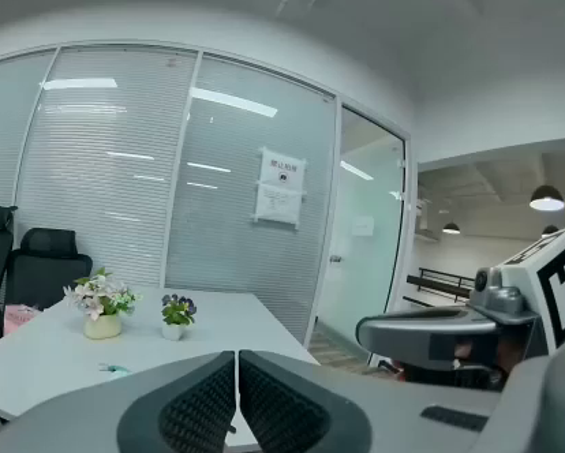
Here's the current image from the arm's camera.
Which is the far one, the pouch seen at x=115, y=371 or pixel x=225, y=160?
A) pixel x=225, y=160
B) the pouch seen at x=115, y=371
A
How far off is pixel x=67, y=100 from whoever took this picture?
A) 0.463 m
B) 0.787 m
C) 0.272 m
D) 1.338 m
B
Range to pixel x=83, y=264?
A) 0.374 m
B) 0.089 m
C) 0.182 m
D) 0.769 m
D
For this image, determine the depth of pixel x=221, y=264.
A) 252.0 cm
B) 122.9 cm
B
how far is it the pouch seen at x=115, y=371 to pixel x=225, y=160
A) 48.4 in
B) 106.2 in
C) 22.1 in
A
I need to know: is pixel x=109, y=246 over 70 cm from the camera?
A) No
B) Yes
B
